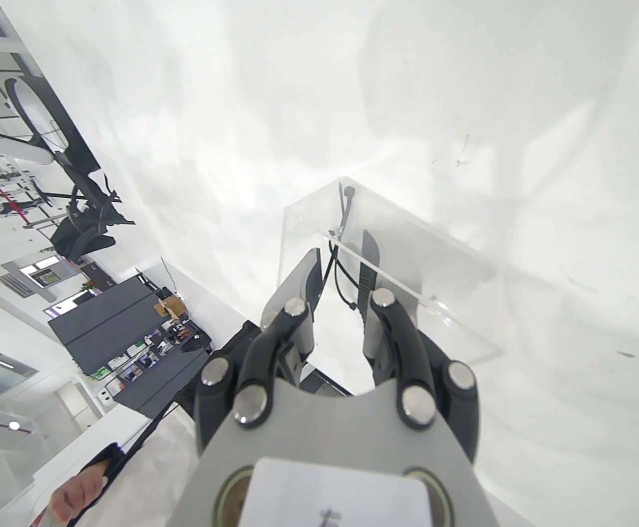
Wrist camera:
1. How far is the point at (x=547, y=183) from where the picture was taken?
Around 74 mm
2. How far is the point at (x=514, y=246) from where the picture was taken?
Around 89 mm
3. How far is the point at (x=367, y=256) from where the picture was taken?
Around 106 mm
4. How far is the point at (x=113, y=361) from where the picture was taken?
Around 3782 mm
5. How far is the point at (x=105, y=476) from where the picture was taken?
Around 593 mm
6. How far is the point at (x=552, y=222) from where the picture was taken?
Around 79 mm
